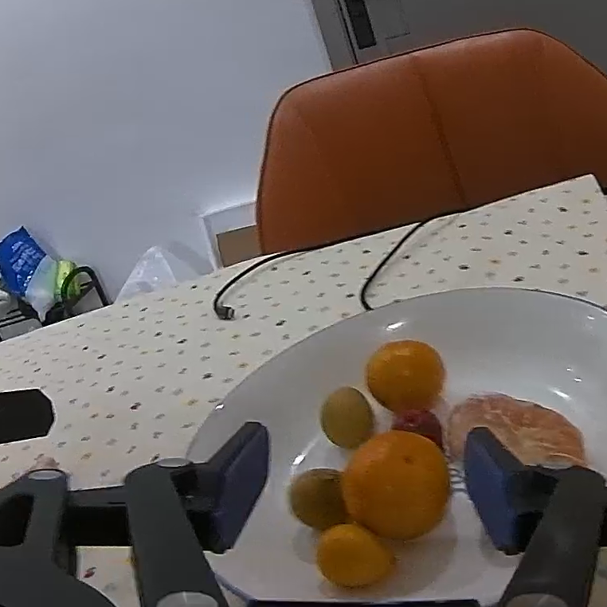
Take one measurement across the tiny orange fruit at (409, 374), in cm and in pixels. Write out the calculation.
Real span ≈ 3.7 cm
Opposite edges: (367, 380), (444, 370)
Span in pixels = √((444 - 367)² + (380 - 370)²) = 78 px
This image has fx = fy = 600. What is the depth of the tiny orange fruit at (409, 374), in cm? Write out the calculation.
Depth = focal length · real span / span in pixels = 600 · 3.7 / 78 = 28.5 cm
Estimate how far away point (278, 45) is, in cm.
161.0
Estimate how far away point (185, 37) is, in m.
1.612
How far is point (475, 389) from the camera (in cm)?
29.4
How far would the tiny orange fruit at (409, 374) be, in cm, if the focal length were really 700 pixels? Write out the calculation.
Depth = focal length · real span / span in pixels = 700 · 3.7 / 78 = 33.2 cm
